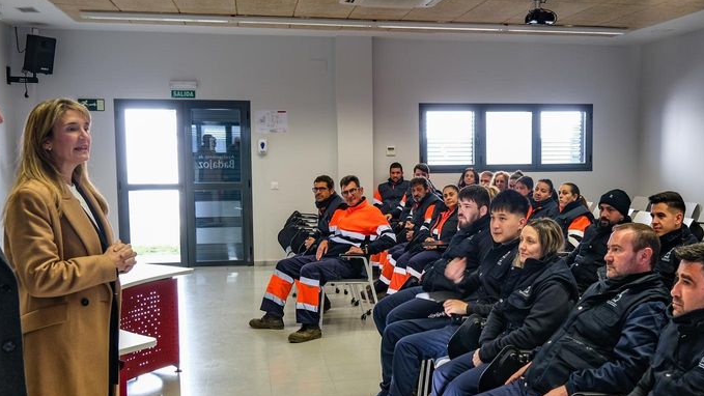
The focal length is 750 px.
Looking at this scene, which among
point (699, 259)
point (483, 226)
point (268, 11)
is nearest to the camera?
point (699, 259)

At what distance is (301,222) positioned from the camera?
8.69 metres

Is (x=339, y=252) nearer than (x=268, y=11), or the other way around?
(x=339, y=252)

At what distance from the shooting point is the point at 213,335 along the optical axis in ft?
20.9

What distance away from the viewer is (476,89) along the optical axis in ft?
34.6

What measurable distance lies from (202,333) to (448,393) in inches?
141

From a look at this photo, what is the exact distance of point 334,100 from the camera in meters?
10.2

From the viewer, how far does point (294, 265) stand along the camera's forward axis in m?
6.61

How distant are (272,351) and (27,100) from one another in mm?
5784

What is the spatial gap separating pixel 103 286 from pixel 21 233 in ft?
0.96

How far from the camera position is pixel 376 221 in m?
6.64

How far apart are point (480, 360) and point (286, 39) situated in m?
7.43

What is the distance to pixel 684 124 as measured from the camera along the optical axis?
380 inches

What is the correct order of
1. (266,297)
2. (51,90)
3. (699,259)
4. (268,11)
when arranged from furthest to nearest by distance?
(51,90) > (268,11) > (266,297) > (699,259)

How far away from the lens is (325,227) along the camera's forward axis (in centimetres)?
716

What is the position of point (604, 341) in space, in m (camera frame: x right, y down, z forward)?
(0.96, 0.54, 2.75)

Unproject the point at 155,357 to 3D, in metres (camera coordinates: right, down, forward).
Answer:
(-1.28, 1.05, 5.07)

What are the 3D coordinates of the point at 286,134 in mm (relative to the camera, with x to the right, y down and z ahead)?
(-846, -839, 10192)

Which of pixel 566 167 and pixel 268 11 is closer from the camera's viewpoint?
pixel 268 11

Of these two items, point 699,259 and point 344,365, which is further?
point 344,365

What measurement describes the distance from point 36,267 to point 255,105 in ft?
26.2

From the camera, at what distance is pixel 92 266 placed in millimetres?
2327

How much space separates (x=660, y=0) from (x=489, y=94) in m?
3.44
